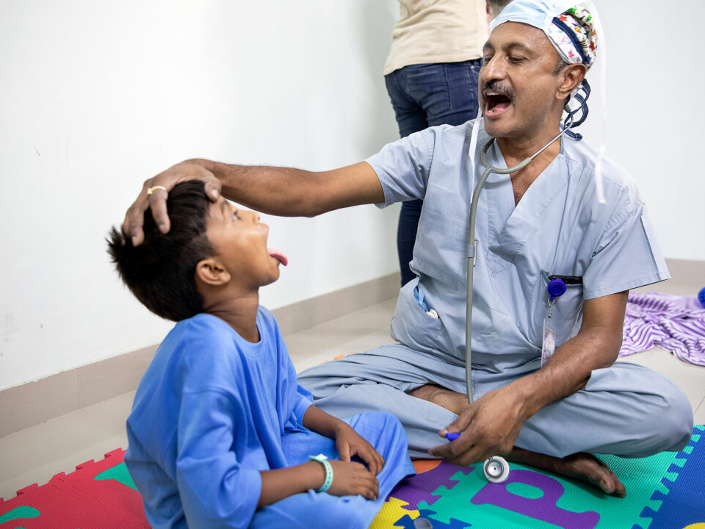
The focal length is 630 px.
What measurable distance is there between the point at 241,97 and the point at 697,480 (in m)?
1.83

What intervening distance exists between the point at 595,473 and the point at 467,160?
0.78 m

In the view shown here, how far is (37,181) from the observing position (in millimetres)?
1751

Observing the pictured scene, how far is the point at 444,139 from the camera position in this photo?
5.34 feet

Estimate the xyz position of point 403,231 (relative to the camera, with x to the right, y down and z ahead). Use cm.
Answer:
(19, -13, 237)

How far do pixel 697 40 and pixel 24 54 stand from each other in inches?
122

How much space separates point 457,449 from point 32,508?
3.03 ft

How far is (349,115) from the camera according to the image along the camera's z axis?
282 cm

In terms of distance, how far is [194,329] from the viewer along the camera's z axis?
1.03 meters

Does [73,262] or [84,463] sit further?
[73,262]

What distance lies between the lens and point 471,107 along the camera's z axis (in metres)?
2.23

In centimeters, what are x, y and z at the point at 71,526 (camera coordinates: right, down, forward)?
(-58, 54, 129)

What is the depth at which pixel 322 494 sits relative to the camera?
106 cm

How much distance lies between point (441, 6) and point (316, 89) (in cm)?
65

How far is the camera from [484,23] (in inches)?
88.1

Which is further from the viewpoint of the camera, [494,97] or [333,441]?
[494,97]

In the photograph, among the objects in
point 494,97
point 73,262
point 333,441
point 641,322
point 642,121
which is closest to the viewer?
point 333,441

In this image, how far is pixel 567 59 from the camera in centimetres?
148

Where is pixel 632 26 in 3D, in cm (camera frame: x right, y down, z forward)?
(149, -127, 340)

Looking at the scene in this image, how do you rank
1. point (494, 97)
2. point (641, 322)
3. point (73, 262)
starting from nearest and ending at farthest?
1. point (494, 97)
2. point (73, 262)
3. point (641, 322)

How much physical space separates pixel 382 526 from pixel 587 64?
3.77ft

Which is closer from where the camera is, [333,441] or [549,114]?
[333,441]

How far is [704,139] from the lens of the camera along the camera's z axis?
329 cm
